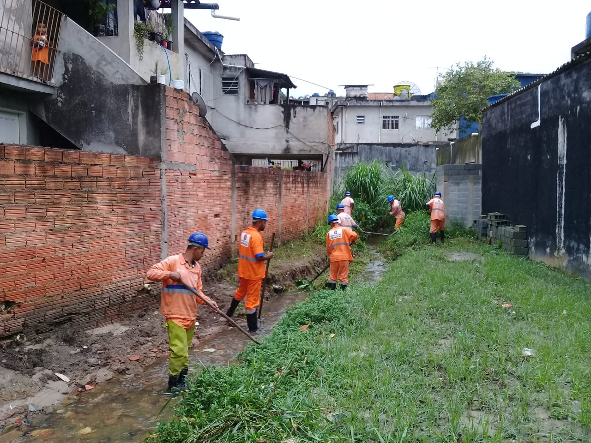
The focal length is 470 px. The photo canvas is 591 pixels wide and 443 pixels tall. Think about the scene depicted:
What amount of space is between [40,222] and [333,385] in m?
3.91

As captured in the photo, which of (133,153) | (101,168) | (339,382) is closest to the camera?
(339,382)

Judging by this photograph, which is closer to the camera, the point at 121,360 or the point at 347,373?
the point at 347,373

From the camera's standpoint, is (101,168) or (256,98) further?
(256,98)

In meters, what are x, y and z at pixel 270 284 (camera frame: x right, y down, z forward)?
(-0.52, 1.30, 9.66)

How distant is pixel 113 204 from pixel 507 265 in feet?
23.8

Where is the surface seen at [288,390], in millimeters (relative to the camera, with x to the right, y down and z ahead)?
(-60, 1418, 3941)

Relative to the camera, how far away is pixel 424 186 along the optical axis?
18.1m

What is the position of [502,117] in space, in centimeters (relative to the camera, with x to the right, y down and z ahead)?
(556, -278, 1259)

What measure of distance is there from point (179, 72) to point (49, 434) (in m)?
9.18

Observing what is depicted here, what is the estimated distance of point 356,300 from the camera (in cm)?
679

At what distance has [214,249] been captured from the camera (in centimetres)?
938

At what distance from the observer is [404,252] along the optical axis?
1322 cm

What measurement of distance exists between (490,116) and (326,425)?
40.7ft

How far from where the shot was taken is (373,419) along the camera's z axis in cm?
343

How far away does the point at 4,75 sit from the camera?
7.43m

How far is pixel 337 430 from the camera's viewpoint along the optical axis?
333cm

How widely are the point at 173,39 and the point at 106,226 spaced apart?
255 inches

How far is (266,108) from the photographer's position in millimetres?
16656

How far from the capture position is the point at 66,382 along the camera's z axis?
17.0 ft

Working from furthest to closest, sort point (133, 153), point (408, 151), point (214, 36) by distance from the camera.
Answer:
point (408, 151)
point (214, 36)
point (133, 153)

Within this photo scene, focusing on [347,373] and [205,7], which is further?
[205,7]

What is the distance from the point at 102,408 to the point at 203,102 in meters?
8.51
